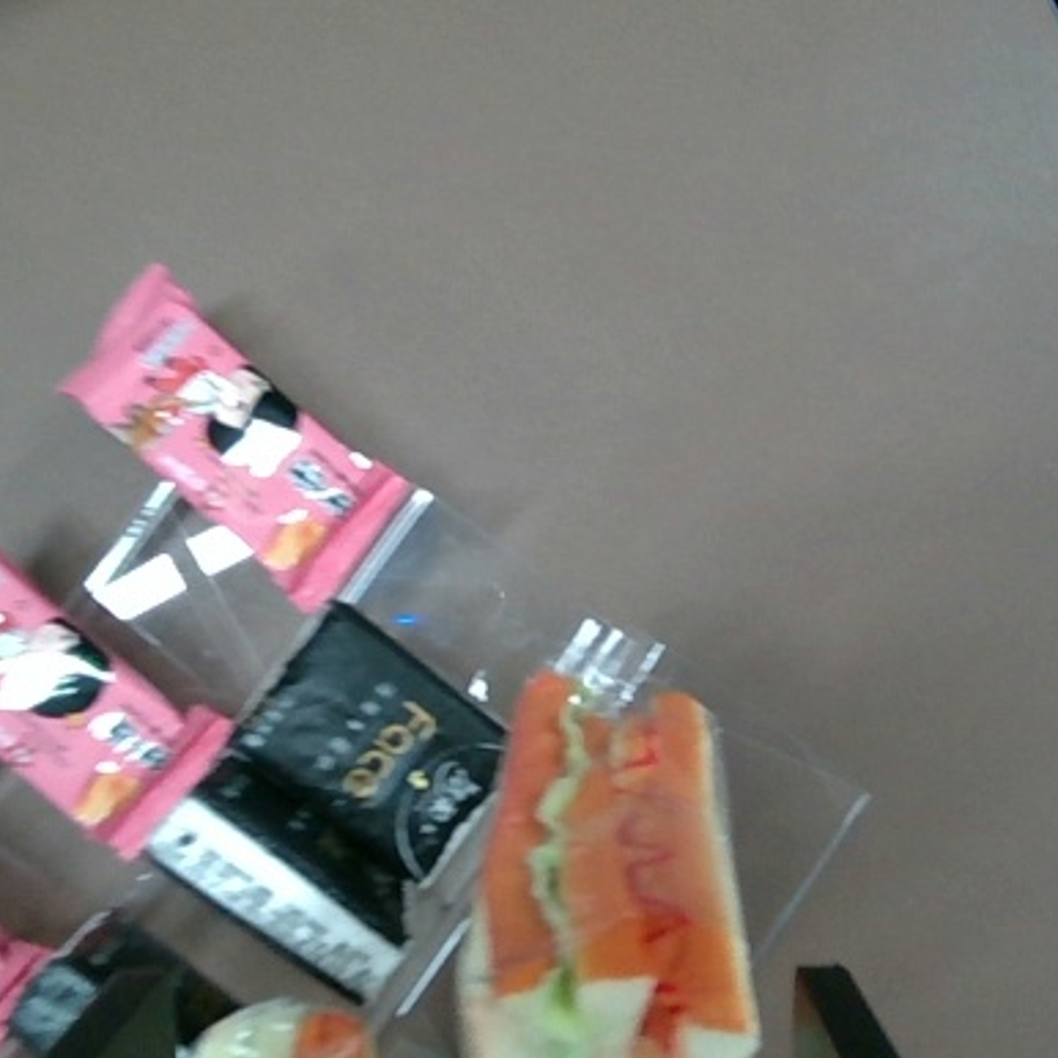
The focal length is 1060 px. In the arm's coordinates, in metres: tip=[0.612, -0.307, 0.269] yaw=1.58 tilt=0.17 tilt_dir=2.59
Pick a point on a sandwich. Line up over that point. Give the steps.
Sandwich: pixel (612, 1026)
Spot straight below the gripper: (489, 899)
Offset right in the picture ≈ 0.021 m
Offset up in the picture ≈ -0.017 m
Picture right, in the arm's axes = (cos(yaw), sin(yaw)) = (cos(1.58), sin(1.58)) = (-0.009, 1.000)
Picture up, in the arm's axes = (-sin(yaw), cos(yaw)) = (-1.000, -0.009)
Move = offset right * picture right + offset up * picture up = 0.021 * (-0.009, 1.000) + (-0.017) * (-1.000, -0.009) = (0.017, 0.021) m
Goal = tip + move = (0.612, -0.307) + (0.017, 0.021) = (0.629, -0.286) m
Length of the move = sqrt(0.017^2 + 0.021^2) = 0.027 m
Lined up already (within 0.02 m)? 0.027 >= 0.02, so no
